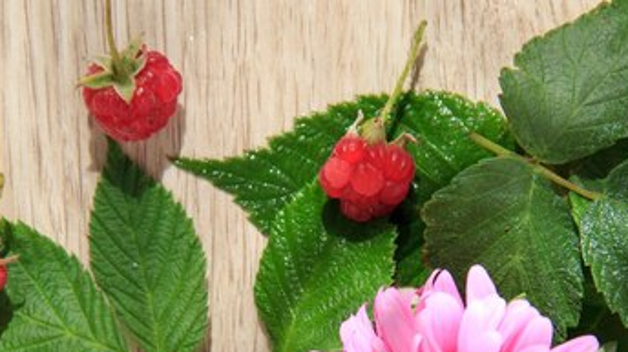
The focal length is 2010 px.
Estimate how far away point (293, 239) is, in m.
0.382
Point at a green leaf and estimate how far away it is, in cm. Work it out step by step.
Pixel: (327, 128)
Opposite edges: (177, 165), (502, 121)
Span in pixels = √((502 - 177)² + (165 - 121)²) = 328 px
Real span ≈ 6.3 cm
Distance = focal length × real span / span in pixels = 2010 × 6.3 / 328 = 38.6 cm
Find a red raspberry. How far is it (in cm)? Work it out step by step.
Pixel: (367, 176)
Opposite edges: (318, 177), (415, 172)
Span in pixels = √((415 - 318)² + (177 - 172)²) = 97 px
Real span ≈ 1.8 cm
Distance = focal length × real span / span in pixels = 2010 × 1.8 / 97 = 37.3 cm
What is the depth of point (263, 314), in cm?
38.5
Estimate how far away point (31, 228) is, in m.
0.391
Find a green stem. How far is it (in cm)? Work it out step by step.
Pixel: (533, 165)
Opposite edges: (470, 135), (597, 199)
Span in pixels = √((597 - 470)² + (199 - 135)²) = 142 px
Real span ≈ 2.7 cm
Distance = focal length × real span / span in pixels = 2010 × 2.7 / 142 = 38.2 cm
